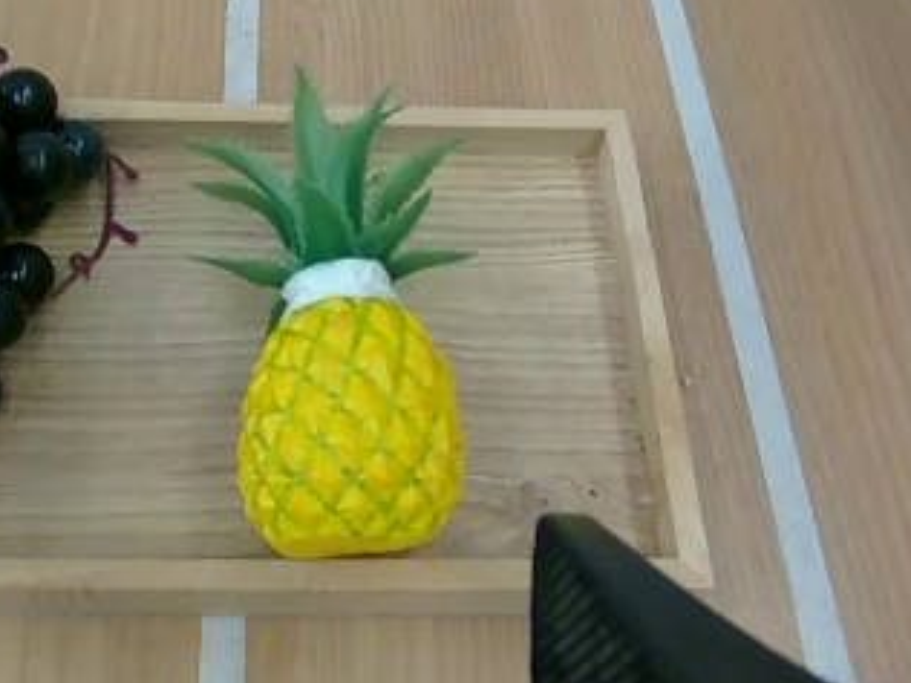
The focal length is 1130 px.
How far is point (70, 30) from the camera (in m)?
0.417
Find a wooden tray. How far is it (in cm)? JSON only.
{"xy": [93, 500], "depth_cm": 31.3}
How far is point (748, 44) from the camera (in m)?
0.425
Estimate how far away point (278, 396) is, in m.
0.277
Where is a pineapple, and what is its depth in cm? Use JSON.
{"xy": [350, 442], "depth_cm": 26.5}
